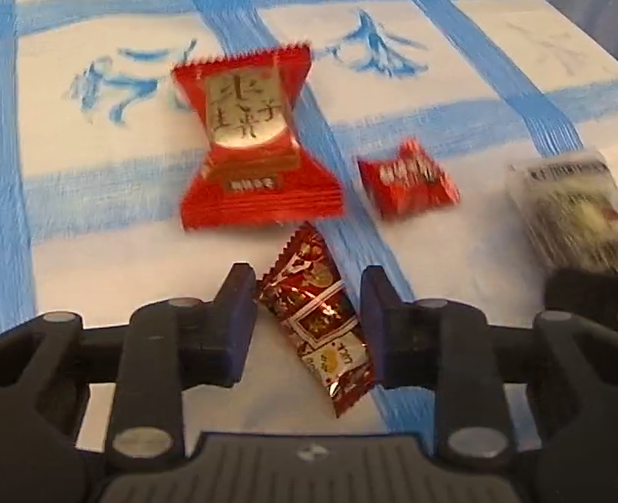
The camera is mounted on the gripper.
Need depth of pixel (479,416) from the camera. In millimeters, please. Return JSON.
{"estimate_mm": 70}
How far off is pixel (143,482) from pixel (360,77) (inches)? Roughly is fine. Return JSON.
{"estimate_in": 9}
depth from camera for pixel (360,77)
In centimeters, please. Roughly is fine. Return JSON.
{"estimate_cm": 25}
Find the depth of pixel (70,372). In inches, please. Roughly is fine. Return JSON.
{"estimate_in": 3}
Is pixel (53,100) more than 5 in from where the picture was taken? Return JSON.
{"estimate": true}
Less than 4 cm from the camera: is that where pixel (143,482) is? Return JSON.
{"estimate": false}
